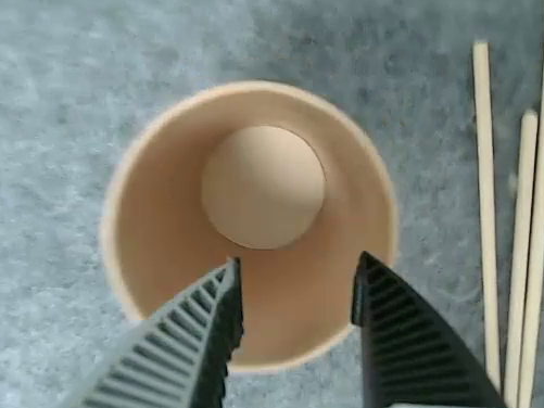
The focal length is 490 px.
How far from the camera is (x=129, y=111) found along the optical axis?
20.6 cm

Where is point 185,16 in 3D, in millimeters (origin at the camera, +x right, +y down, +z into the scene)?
(-35, -75, 201)

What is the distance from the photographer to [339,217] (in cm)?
18.2

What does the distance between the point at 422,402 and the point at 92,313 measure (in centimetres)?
17.1

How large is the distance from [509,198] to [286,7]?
12.3 centimetres

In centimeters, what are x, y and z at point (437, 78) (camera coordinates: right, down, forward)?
(6.8, -5.2, 20.1)

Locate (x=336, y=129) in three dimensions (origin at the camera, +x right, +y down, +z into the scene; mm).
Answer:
(17, -19, 126)

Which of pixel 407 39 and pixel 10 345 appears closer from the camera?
pixel 407 39

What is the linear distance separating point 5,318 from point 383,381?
190 mm

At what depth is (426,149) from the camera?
204 mm

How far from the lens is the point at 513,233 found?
208mm

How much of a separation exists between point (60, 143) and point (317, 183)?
108 mm

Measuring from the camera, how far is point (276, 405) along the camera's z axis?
0.732ft

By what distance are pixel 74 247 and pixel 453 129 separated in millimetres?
168

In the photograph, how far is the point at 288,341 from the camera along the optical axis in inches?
5.30

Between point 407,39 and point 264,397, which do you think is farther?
point 264,397

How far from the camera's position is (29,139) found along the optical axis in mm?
209

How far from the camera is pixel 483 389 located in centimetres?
8.3

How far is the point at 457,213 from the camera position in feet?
0.681

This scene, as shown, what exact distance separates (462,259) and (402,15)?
105 millimetres
